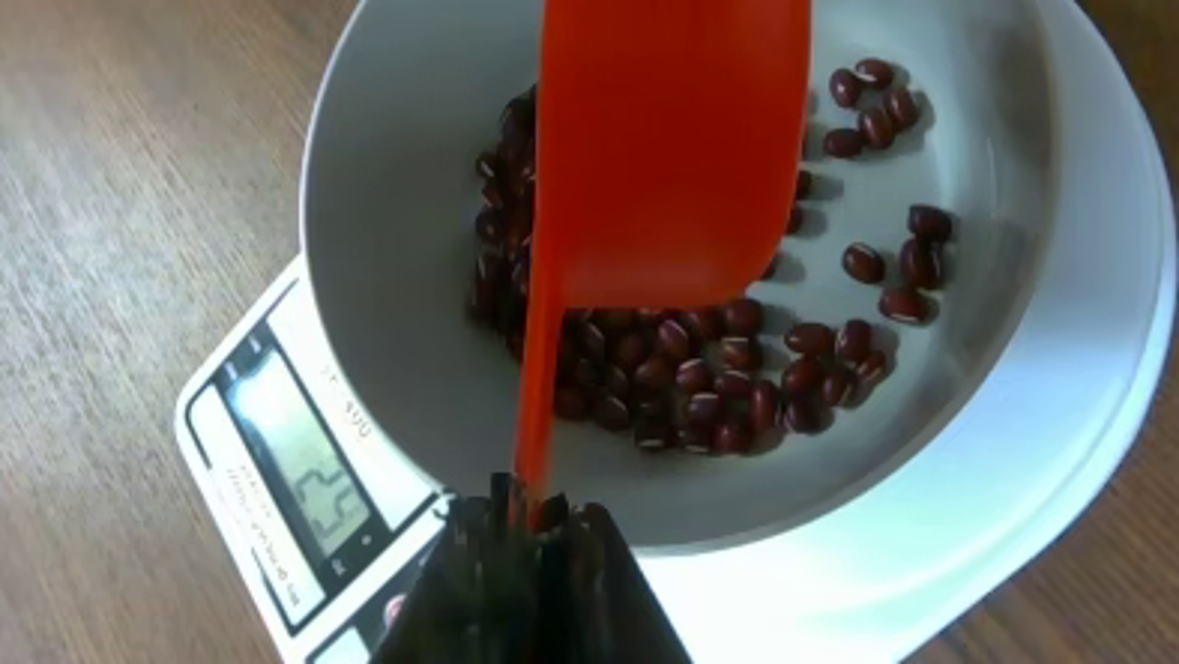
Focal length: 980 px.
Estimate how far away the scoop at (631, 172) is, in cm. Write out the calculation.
Real size ≈ 2.9 cm
Opposite edges: (538, 165), (795, 185)
Apparent size = √((795 - 538)² + (185 - 165)²) = 258 px
Depth = focal length · real size / apparent size = 980 · 2.9 / 258 = 11.0 cm
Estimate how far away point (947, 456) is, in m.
0.161
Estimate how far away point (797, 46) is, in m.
0.105
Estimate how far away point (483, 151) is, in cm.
20.0
